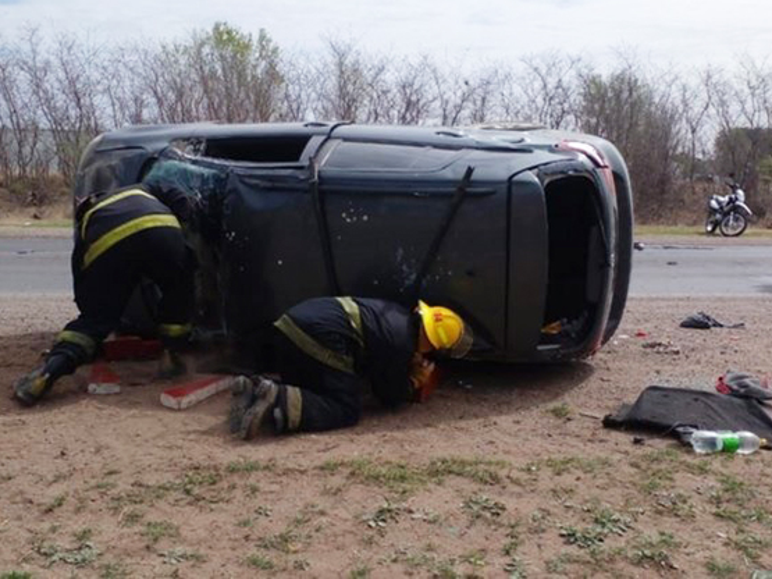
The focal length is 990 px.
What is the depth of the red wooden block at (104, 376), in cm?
560.5
